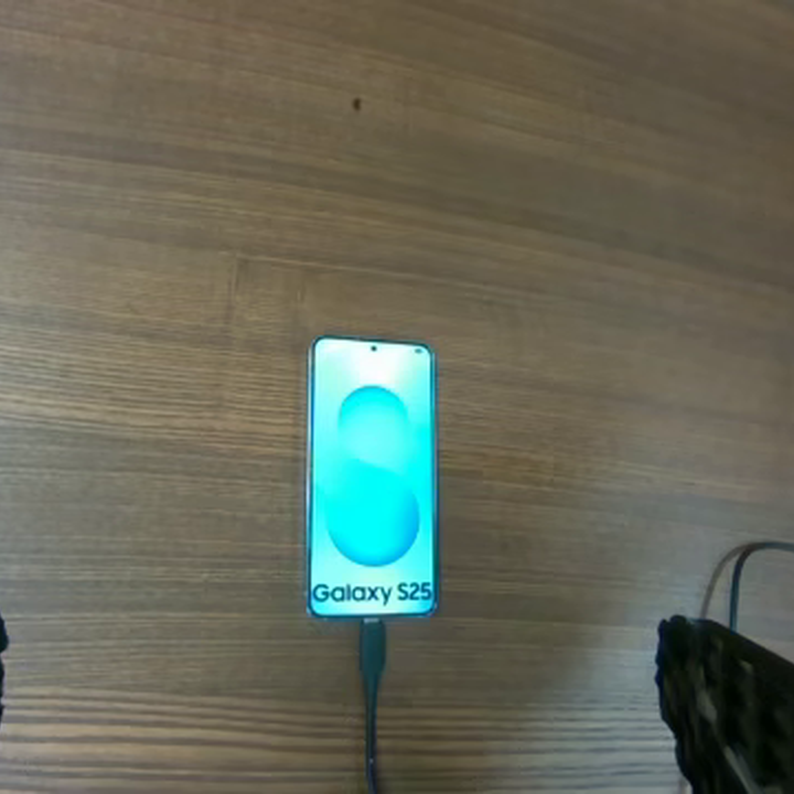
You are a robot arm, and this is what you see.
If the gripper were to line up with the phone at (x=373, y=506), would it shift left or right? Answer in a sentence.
The phone at (x=373, y=506) is positioned to the gripper's right.

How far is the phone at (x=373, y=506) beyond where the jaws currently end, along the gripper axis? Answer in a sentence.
Counting only the direction the gripper points, the phone at (x=373, y=506) is ahead of the jaw tips by 24.2 centimetres.

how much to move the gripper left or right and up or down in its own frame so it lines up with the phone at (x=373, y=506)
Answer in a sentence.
To line the gripper up with the phone at (x=373, y=506) in its own frame, it should move 1.6 centimetres right and 14.3 centimetres down.

